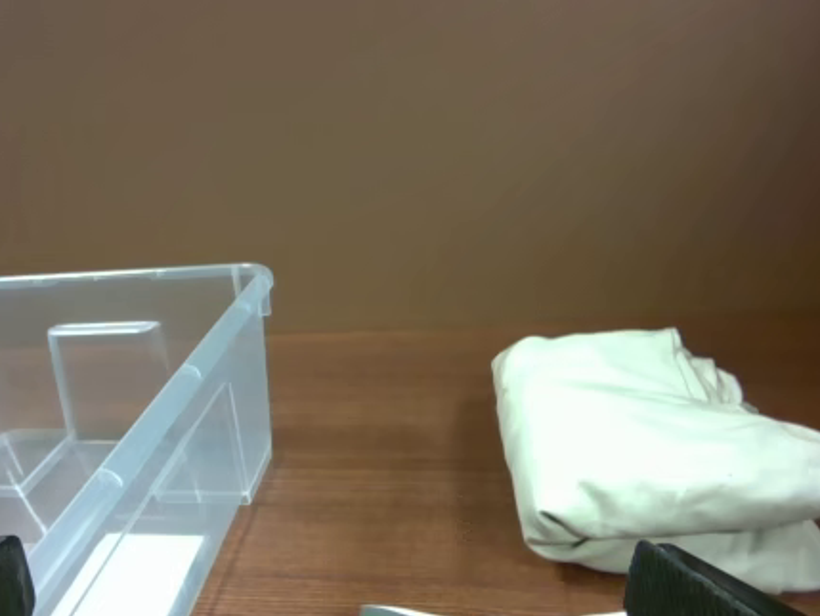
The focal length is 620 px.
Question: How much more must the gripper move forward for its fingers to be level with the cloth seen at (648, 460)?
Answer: roughly 18.3 cm

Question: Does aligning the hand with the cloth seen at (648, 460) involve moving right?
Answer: yes

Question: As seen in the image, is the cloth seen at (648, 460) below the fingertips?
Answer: no

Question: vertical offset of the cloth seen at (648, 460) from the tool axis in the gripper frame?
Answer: down 10.9 cm

